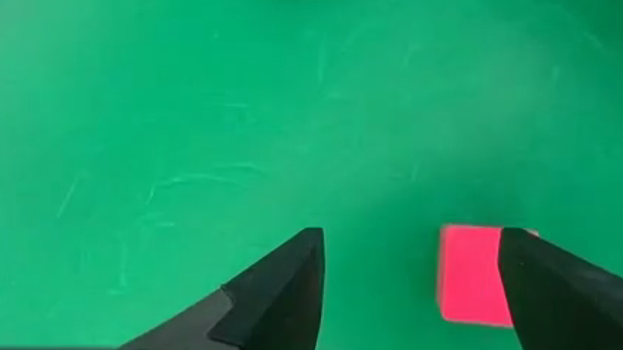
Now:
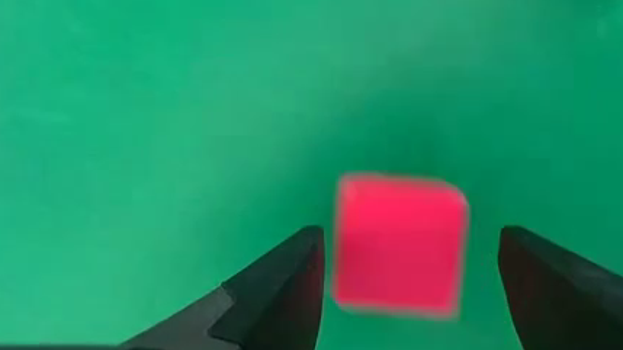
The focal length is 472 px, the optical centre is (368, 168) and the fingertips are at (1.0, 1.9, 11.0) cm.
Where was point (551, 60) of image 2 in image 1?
[611, 159]
